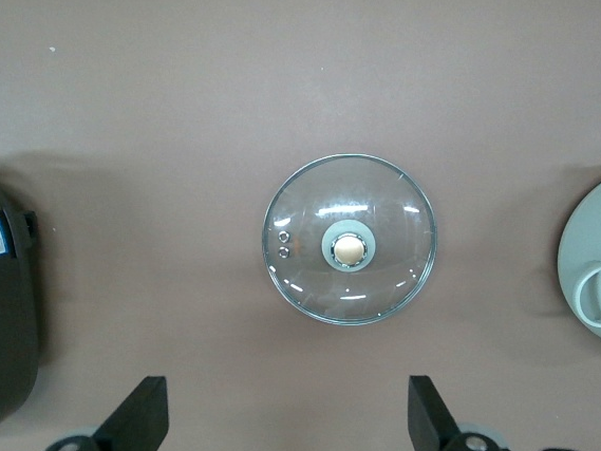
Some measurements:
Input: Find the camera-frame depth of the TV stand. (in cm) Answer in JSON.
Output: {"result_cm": null}
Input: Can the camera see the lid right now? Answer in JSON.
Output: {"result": true}
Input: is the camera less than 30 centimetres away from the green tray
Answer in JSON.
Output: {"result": null}
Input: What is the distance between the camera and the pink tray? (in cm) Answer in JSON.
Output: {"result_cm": null}
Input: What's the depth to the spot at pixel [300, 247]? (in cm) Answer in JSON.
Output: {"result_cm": 56.9}
